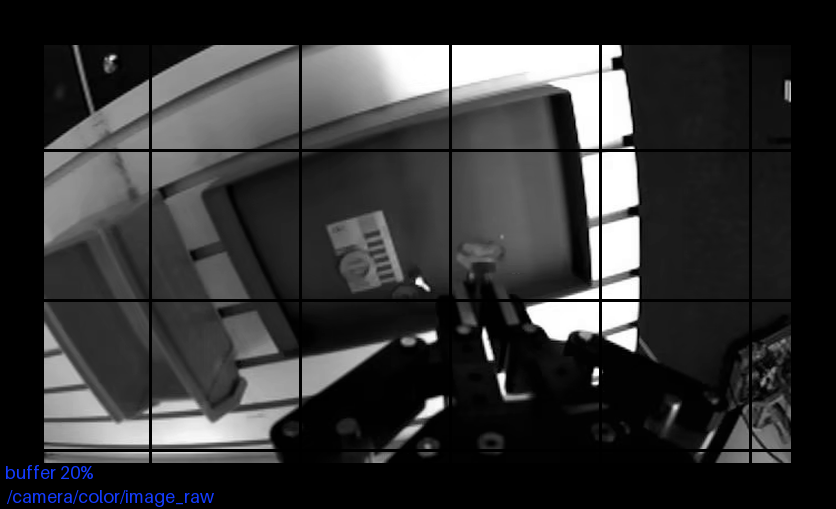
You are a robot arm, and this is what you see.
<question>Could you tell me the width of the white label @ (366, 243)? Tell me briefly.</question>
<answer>Roughly 3.6 cm.</answer>
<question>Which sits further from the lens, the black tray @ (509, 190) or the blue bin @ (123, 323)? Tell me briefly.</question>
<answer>The blue bin, I'd say.</answer>
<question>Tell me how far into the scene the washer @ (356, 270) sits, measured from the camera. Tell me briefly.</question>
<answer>Depth: 27.0 cm.</answer>
